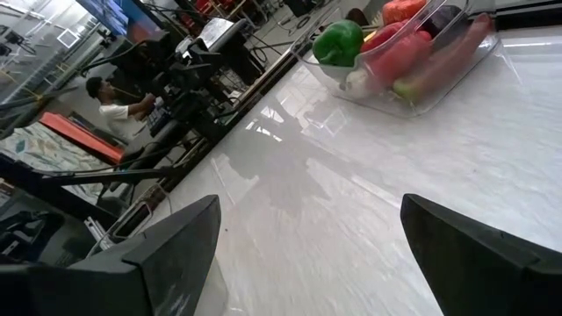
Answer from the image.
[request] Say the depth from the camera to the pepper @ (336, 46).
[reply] 16.3 inches.
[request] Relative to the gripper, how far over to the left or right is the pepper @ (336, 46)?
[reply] Right: 2.7 inches.
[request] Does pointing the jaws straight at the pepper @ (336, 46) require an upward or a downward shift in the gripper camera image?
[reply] Up.
